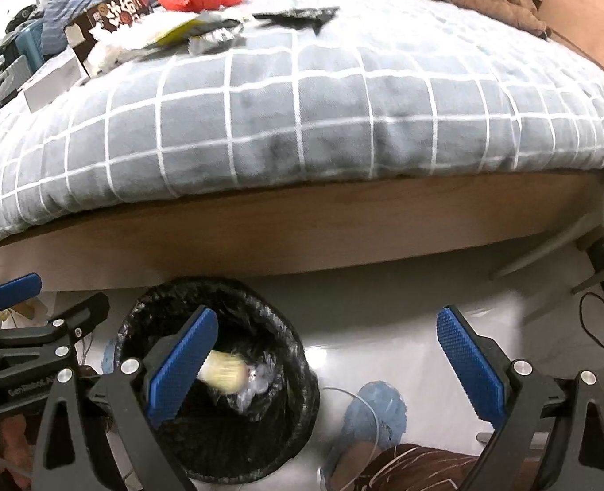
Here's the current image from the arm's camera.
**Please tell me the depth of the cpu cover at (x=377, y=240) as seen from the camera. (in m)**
no cpu cover in this image

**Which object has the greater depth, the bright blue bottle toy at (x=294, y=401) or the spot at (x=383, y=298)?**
not in view

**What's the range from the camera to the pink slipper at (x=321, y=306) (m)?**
no pink slipper in view

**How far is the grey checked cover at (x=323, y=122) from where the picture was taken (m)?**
0.161

